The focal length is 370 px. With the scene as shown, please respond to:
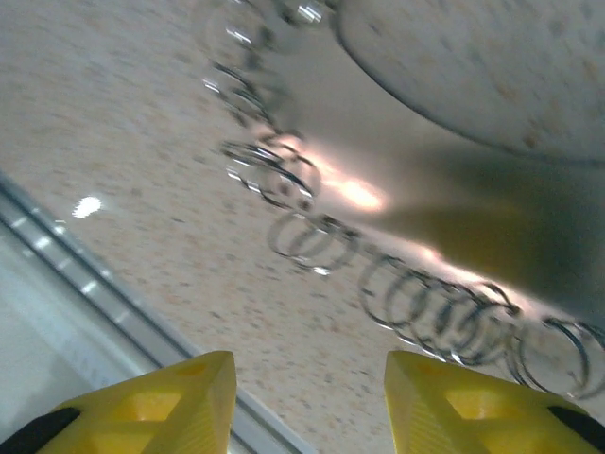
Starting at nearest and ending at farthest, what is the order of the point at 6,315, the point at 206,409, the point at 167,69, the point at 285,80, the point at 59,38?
the point at 206,409
the point at 285,80
the point at 167,69
the point at 59,38
the point at 6,315

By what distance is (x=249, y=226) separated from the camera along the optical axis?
15.7cm

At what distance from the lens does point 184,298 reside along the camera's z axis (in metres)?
0.20

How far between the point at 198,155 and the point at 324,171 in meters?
0.06

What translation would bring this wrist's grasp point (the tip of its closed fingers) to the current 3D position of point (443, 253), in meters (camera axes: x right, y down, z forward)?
(0.044, -0.027, 0.027)

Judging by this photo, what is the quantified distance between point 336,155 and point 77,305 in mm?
227

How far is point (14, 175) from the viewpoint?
237mm

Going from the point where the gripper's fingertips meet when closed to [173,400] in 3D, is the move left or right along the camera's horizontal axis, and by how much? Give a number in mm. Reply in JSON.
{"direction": "left", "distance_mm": 26}

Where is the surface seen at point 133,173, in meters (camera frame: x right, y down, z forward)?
(-0.084, -0.028, 0.181)

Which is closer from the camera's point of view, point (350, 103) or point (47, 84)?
point (350, 103)

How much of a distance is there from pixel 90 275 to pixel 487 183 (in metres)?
0.23

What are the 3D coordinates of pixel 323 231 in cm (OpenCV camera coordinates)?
(0.7, 0.0, 14.0)

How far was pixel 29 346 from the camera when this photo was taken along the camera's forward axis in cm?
32.5

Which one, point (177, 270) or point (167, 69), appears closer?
point (167, 69)

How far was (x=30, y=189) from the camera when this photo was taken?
0.767 feet

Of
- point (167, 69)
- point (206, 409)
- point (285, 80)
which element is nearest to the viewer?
point (206, 409)

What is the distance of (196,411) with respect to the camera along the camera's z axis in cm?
6.4

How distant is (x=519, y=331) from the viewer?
4.60 inches

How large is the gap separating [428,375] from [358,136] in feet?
0.25

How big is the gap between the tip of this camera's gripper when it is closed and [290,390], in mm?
97

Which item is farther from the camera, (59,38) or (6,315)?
(6,315)

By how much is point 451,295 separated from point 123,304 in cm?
19.2

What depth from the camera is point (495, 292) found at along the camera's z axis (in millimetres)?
116

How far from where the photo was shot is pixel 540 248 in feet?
0.35

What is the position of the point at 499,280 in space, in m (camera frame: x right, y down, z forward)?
(0.061, 0.015, 0.115)

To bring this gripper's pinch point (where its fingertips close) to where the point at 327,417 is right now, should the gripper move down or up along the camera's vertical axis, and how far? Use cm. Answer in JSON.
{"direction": "down", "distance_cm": 5.4}

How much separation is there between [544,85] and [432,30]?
33 mm
